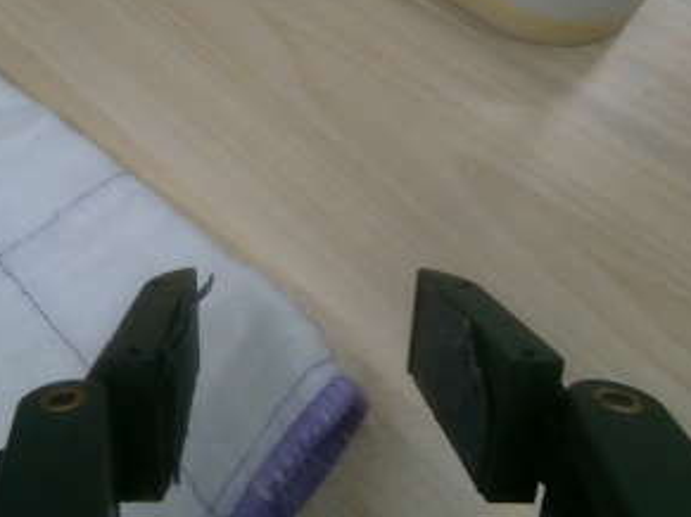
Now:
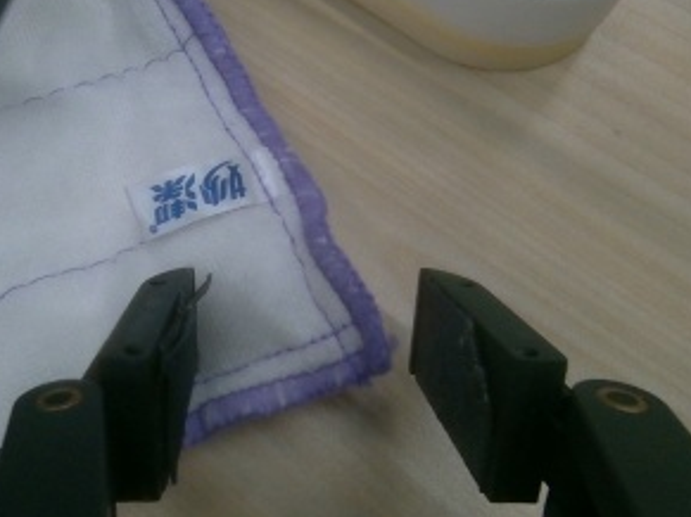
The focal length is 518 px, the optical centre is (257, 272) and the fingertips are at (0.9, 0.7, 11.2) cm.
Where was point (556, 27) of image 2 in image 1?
[599, 3]
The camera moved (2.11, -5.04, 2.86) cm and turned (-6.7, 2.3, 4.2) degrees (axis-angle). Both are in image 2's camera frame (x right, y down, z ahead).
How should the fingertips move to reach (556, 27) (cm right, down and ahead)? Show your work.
Same point in image 1: (599, 3)
Lens distortion: small
Corrected for the turn = (599, 3) rotated by (6.7, -2.3, -4.2) degrees = (570, -97)
Parallax in y = -97 - 27 = -124 px
Pixels from centre = -97 - 272 = -369 px
Depth = (focal length · move down - pixels from centre · move ahead) / parallax = (518 · (-5.04) - (-369) · 2.86) / (-124) = (-2610.72 - (-1055.34)) / (-124) = -1555.38 / (-124) = 12.5 cm
Right of the camera = (x - centre x) · depth / focal length = (556 - 257) · 12.5 / 518 = 7.2 cm
Down from the camera = (y - centre y) · depth / focal length = (27 - 272) · 12.5 / 518 = -5.9 cm
From the fingertips = (right, down, depth) - fingertips = (7.2, -5.9, 12.5) - (0.9, 0.7, 11.2) = (6.3, -6.6, 1.3) cm
Between the fingers? no
